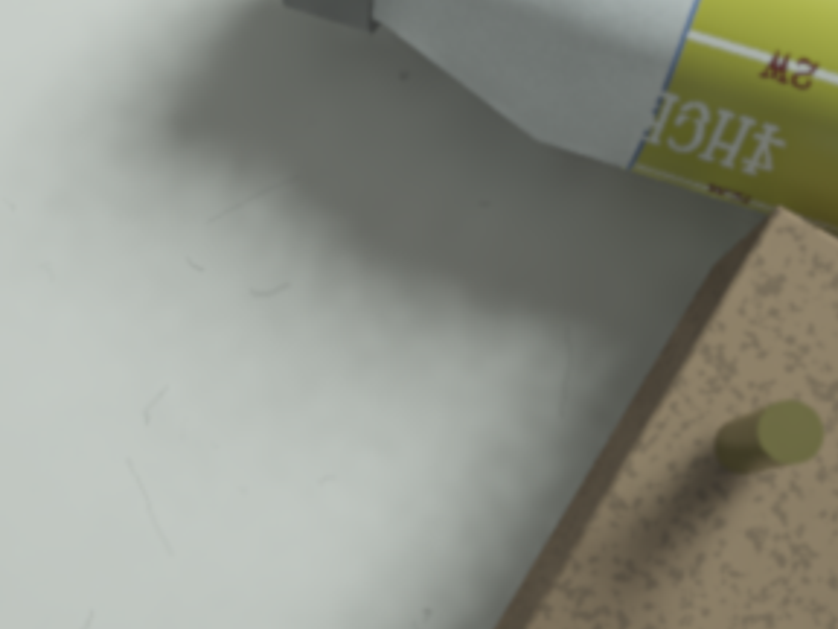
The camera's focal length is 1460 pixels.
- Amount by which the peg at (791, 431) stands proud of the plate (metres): 0.02 m
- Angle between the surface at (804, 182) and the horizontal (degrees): 67 deg
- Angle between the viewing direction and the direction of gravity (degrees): 9 deg
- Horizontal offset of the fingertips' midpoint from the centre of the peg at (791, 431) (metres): 0.07 m
